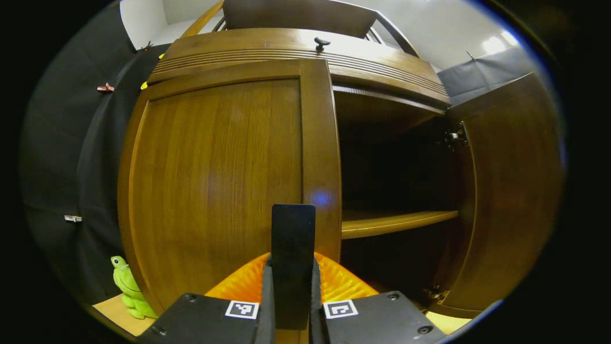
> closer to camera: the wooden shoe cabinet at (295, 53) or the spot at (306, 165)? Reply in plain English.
Between the wooden shoe cabinet at (295, 53) and the spot at (306, 165), the lens is nearest to the spot at (306, 165).
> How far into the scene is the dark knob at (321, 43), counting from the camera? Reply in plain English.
The camera is separated from the dark knob at (321, 43) by 9.2 inches.
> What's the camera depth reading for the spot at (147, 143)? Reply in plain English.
The camera depth at the spot at (147, 143) is 6.6 inches.
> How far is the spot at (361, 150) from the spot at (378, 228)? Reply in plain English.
A straight line from the spot at (361, 150) to the spot at (378, 228) would be 17.4 inches long.
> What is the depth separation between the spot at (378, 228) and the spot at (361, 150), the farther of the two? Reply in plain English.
Seen from the camera, the spot at (361, 150) lies further off than the spot at (378, 228) by about 15.7 inches.
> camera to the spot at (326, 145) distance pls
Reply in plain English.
Relative to the camera, the spot at (326, 145) sits at a depth of 7.1 inches.
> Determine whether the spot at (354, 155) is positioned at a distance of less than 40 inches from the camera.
Yes.
